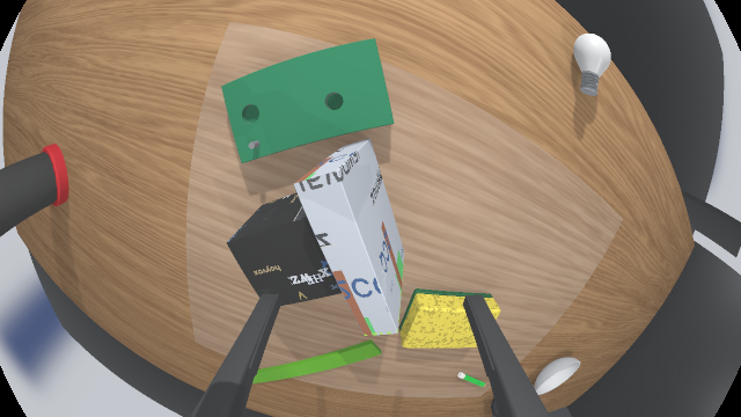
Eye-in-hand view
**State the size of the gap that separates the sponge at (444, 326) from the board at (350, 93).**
14.3 cm

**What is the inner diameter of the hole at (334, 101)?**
1.1 cm

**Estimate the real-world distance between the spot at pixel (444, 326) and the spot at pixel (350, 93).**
20.2 cm

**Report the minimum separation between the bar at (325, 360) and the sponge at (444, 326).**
3.4 cm

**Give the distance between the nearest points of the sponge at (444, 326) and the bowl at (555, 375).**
24.0 cm

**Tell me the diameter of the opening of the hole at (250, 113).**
1.3 cm

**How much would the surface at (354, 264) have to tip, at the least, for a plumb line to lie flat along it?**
79°

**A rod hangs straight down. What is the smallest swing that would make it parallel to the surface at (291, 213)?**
0°

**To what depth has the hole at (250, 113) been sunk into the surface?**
0.6 cm

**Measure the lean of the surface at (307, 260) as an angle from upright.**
90°

